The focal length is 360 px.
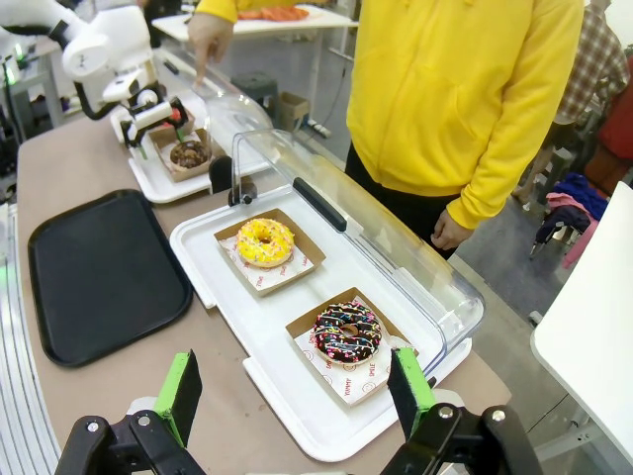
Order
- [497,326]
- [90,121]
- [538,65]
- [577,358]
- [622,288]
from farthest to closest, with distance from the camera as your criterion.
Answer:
1. [497,326]
2. [90,121]
3. [622,288]
4. [577,358]
5. [538,65]

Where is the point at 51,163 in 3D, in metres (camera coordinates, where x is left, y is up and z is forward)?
(0.677, 0.206, 0.721)

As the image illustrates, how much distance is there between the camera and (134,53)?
0.541 meters

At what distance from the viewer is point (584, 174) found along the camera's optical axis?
1.649 meters

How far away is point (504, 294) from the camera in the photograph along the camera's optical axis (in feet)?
5.176

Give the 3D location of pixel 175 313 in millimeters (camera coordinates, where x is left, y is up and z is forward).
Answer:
(209, -101, 494)

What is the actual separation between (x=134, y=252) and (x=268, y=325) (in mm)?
276

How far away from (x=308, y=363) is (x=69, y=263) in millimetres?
453

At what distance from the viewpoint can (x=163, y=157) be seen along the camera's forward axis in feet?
2.453

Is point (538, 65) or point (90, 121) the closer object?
point (538, 65)

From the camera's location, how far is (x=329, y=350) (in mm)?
458

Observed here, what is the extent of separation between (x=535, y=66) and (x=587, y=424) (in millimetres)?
680

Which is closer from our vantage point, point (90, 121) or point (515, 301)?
point (90, 121)

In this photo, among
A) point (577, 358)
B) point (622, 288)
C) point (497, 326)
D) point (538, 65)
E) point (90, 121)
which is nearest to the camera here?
point (538, 65)

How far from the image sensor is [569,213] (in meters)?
1.458

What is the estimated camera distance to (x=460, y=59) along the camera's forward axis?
0.455 meters

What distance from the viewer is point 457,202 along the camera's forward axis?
24.28 inches

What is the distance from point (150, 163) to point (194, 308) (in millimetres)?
405

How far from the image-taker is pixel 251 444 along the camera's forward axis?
1.284 ft

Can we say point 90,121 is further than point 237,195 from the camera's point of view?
Yes

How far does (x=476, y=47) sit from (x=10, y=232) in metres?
0.992

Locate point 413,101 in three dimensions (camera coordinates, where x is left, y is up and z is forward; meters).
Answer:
(-0.158, 0.234, 0.541)

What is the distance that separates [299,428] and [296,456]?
4.0 cm
